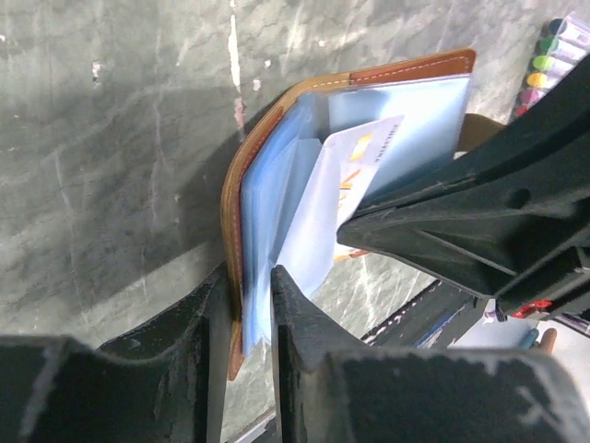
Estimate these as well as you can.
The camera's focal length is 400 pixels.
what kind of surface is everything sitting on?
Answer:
a scuffed grey surface
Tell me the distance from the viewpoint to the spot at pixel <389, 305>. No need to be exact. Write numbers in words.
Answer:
thirty-one centimetres
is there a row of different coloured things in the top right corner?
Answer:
yes, there is
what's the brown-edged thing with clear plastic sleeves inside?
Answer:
a card holder or wallet
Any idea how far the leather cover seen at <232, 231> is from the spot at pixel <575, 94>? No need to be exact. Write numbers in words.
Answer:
thirteen centimetres
